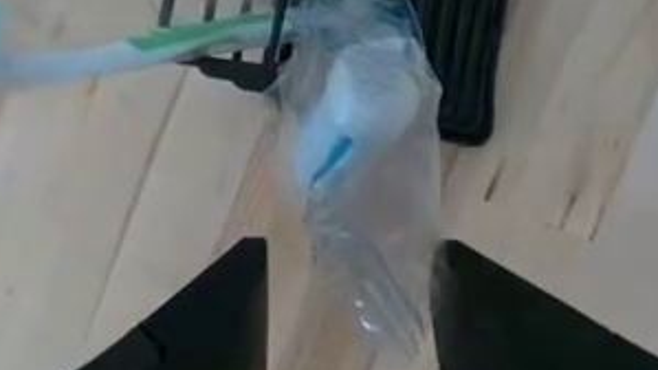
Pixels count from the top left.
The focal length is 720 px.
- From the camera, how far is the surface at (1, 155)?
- 34.1 centimeters
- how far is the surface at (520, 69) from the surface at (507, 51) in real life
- 0.8 centimeters
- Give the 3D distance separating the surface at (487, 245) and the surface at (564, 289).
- 2.9 centimeters
